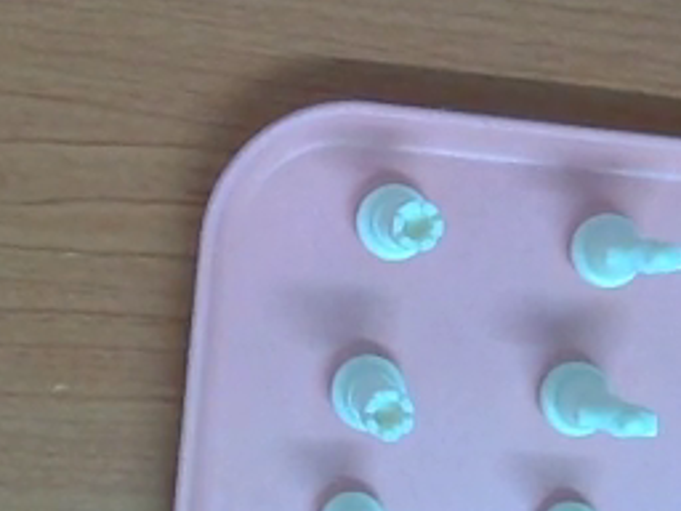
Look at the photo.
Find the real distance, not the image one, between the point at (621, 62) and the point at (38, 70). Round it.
Approximately 14 cm.
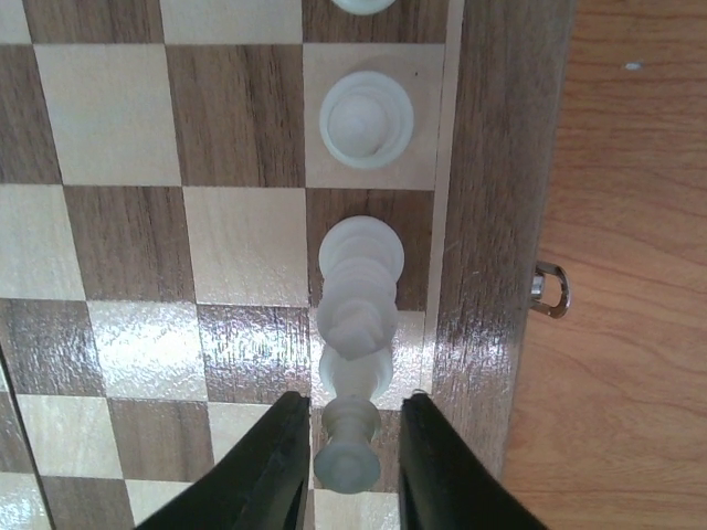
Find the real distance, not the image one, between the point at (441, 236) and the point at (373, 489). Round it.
Approximately 8 cm.
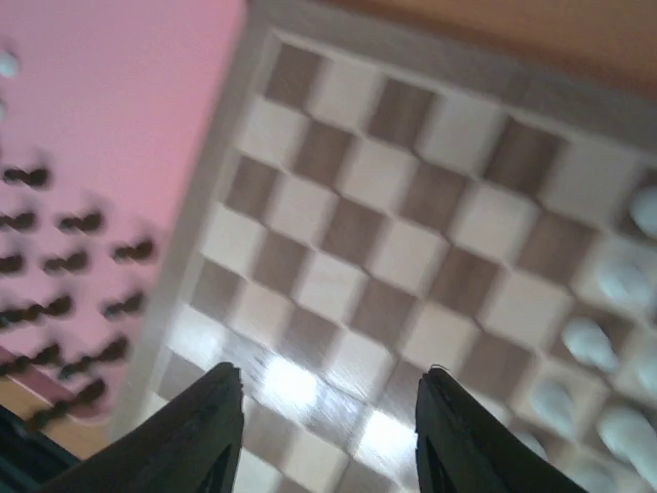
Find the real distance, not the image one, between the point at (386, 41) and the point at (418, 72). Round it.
Approximately 2 cm.
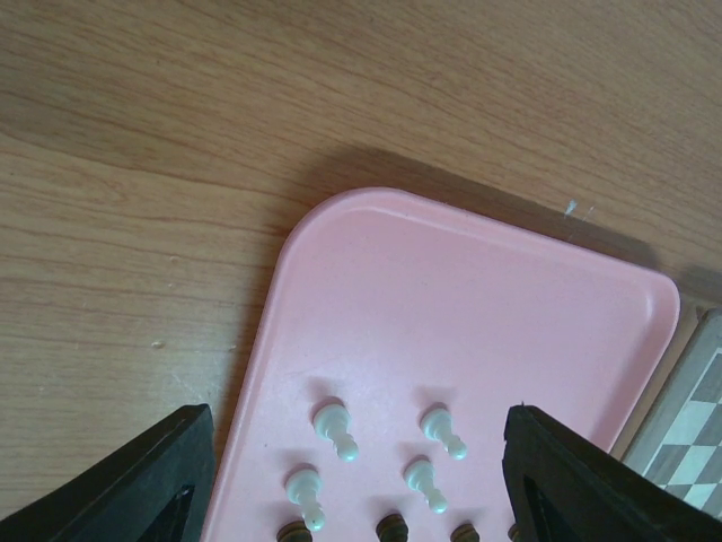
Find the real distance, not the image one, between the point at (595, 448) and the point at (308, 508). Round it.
Approximately 14 cm.
